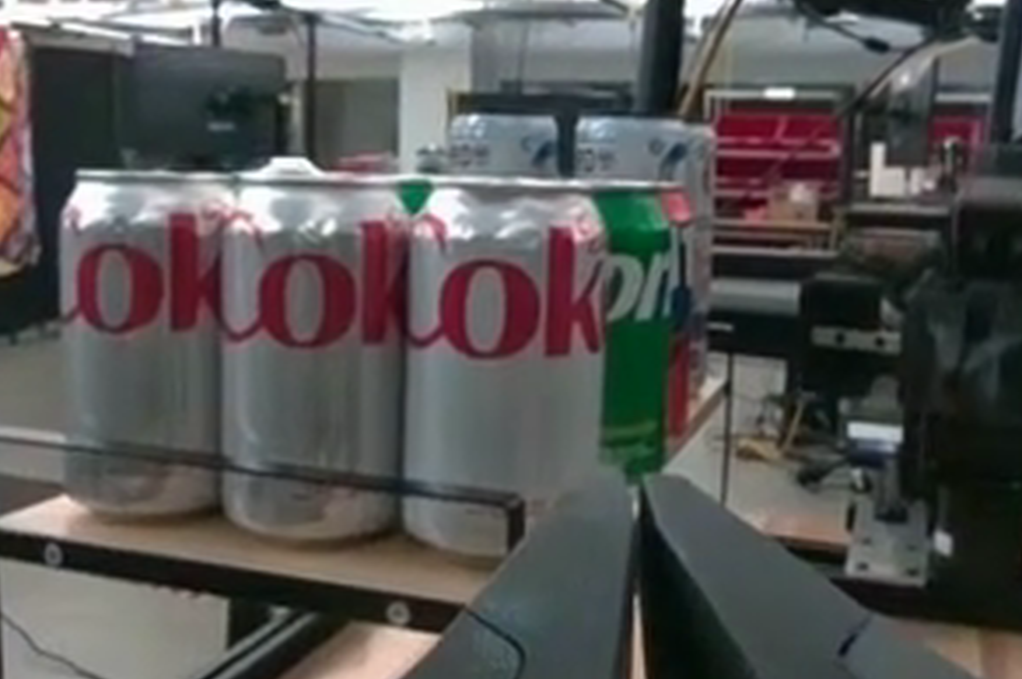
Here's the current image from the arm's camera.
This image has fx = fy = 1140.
Prompt: A guess about which side of the silver can at (316, 225) the green can at (642, 243) is on turned out incorrect. Which side was guessed, left or right?
Response: Left

Prompt: Which sits closer to the frame's left border: the green can at (642, 243) or the silver can at (316, 225)?
Response: The silver can

